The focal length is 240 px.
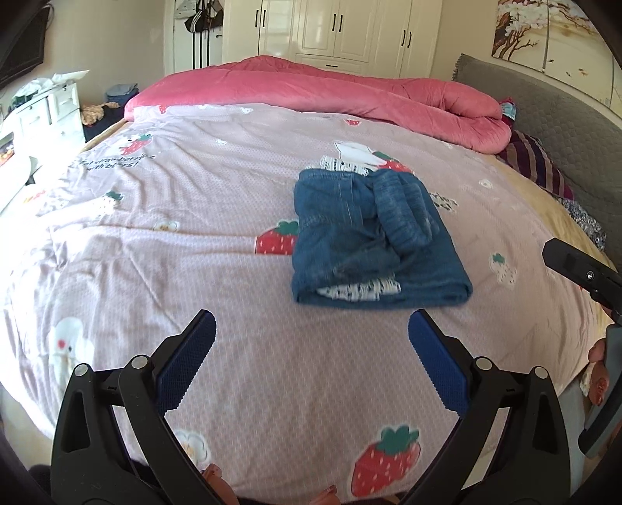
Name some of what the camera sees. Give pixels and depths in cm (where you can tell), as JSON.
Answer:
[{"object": "pink strawberry-print bedsheet", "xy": [233, 272], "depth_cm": 22.6}, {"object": "grey headboard", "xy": [552, 128]}, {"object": "rolled pink quilt", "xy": [331, 93], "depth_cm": 59.8}]

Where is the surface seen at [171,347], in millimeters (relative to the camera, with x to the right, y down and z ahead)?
(-52, 37, 73)

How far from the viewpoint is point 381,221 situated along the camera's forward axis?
0.221m

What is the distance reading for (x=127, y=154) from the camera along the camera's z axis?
0.395m

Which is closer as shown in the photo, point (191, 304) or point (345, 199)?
point (191, 304)

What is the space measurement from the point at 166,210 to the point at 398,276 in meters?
0.294

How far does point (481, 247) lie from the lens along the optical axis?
285mm

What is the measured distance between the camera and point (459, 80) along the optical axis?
136.1 centimetres

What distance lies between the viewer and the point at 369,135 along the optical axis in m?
0.519

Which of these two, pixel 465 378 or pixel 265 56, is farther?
pixel 265 56

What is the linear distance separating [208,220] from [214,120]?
40.5 centimetres

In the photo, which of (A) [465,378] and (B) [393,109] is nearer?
(A) [465,378]

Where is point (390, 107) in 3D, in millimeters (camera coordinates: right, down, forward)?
(247, -437, 619)

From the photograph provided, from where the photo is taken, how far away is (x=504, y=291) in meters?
0.226

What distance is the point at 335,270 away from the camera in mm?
177

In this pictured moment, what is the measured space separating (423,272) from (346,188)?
0.401 feet

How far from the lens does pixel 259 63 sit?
1.083m

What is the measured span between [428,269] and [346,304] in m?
0.091
